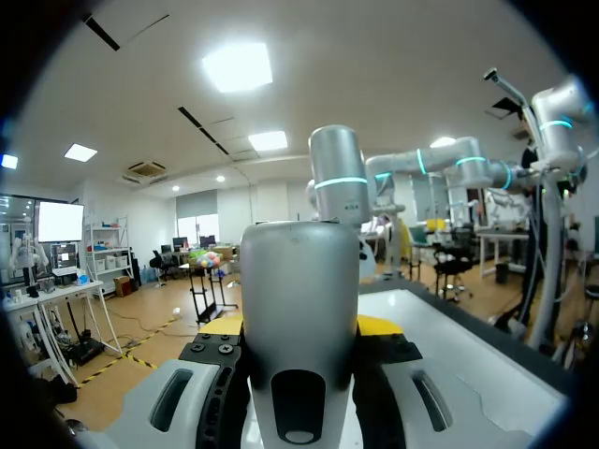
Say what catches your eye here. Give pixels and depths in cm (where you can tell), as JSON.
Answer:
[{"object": "whiteboard", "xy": [440, 347], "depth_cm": 28.5}, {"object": "probe", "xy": [299, 282]}]

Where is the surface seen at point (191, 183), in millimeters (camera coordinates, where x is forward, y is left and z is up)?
(4376, 2878, 1215)

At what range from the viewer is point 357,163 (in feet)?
1.09

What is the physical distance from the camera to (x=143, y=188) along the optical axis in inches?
143.96

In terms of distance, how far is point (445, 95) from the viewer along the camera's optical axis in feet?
5.50

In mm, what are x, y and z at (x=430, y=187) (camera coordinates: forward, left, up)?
(4138, -3156, 1094)

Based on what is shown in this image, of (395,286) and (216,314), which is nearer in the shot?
(395,286)

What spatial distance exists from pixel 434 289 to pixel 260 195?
4.32 metres

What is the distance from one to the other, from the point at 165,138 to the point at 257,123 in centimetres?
147.7

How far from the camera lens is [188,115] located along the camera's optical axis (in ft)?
6.20

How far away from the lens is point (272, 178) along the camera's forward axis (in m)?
5.01

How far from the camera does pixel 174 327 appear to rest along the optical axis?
180.2 centimetres

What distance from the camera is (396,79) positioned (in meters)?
1.62

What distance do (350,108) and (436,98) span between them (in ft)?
4.24

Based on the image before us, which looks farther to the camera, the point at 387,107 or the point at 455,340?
the point at 387,107

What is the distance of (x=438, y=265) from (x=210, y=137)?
3.71 meters

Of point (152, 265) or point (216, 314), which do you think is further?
point (152, 265)

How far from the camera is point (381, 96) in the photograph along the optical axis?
2.01 metres
